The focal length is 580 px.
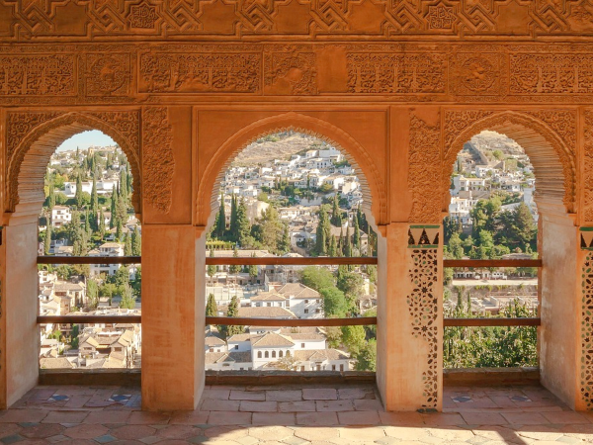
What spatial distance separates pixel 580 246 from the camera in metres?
4.97

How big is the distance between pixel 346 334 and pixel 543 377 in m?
1.91

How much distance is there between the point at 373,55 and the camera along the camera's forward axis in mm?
4941

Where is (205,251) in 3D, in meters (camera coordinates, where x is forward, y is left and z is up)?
(5.30, 0.83, -0.27)

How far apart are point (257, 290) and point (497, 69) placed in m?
3.13

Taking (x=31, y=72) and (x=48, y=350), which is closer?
(x=31, y=72)

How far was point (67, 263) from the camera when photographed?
5.60 meters

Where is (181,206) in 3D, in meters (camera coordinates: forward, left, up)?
(4.93, 0.98, 0.14)

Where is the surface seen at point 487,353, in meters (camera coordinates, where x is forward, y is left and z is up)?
(6.02, -1.96, -1.34)

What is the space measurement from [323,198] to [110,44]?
332 centimetres

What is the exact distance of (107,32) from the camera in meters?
4.88

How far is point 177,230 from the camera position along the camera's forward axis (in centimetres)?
492

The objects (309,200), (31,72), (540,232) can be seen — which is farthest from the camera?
(309,200)

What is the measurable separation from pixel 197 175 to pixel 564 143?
310 cm

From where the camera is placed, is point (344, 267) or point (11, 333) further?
point (344, 267)

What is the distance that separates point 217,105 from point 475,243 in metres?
3.46

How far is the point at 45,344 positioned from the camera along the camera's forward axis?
5.87m

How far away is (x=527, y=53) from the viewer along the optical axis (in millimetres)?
4955

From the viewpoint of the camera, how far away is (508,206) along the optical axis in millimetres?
7043

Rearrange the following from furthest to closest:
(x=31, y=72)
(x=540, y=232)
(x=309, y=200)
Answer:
(x=309, y=200)
(x=540, y=232)
(x=31, y=72)

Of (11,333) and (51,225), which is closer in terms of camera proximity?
(11,333)

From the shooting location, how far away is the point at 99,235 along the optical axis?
21.8ft

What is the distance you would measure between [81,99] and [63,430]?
2682 millimetres
